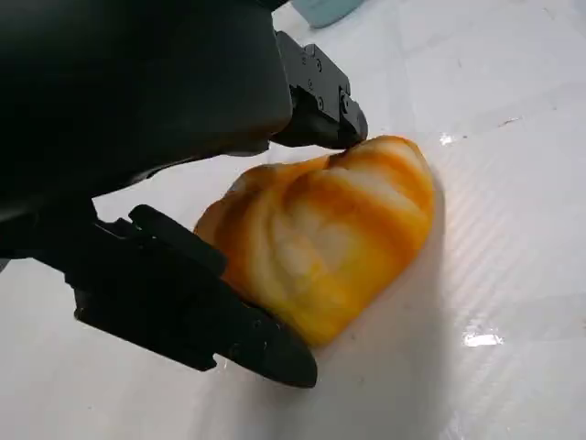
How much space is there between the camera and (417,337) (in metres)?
0.121

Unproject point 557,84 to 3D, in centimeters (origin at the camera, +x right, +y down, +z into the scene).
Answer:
(11.2, -5.9, 15.4)

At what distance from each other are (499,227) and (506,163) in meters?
0.032

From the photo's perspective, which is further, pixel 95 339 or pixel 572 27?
pixel 95 339

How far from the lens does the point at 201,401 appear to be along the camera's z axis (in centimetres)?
15.4

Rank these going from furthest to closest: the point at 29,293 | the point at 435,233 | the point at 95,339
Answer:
the point at 29,293
the point at 95,339
the point at 435,233

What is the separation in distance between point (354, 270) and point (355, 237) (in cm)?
1.1

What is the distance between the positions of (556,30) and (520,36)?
0.016 metres

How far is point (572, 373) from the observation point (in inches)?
3.68

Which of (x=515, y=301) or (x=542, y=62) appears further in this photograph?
(x=542, y=62)

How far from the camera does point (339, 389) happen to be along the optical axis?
12.5cm

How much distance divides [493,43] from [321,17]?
177 millimetres

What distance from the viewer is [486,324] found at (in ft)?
0.367

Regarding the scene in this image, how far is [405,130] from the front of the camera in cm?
19.0

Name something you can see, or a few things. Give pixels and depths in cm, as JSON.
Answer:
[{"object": "bread", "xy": [320, 248], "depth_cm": 12.2}]

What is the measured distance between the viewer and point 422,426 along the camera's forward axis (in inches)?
4.11

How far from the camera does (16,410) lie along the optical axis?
0.750ft

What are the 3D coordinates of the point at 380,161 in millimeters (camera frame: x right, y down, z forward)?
(30, -22, 133)
